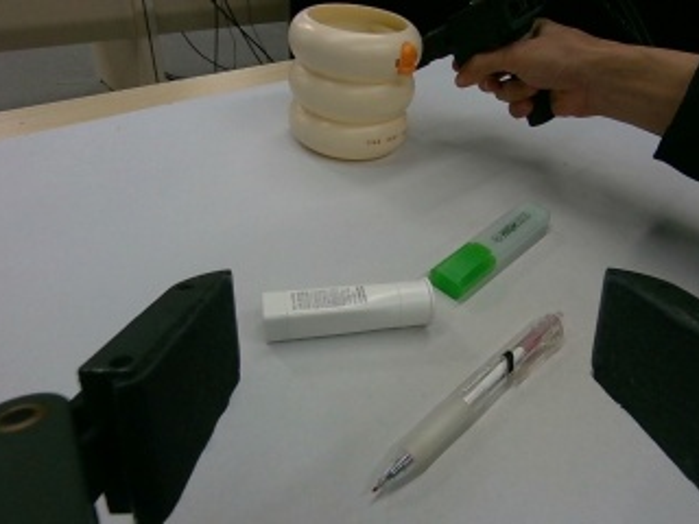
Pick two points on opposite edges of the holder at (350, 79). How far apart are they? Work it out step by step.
True span ≈ 9.8 cm
Opposite edges: (289, 82), (413, 82)
Span in the image = 413 − 289 = 124 px
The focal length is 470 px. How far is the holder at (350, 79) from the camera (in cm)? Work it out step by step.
Distance = focal length × true span / span in the image = 470 × 9.8 / 124 = 37.1 cm
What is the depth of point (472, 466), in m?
0.206
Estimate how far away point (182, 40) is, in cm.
213.4
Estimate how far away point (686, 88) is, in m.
0.306
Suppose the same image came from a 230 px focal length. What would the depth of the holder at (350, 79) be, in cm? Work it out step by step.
Distance = focal length × true span / span in the image = 230 × 9.8 / 124 = 18.2 cm
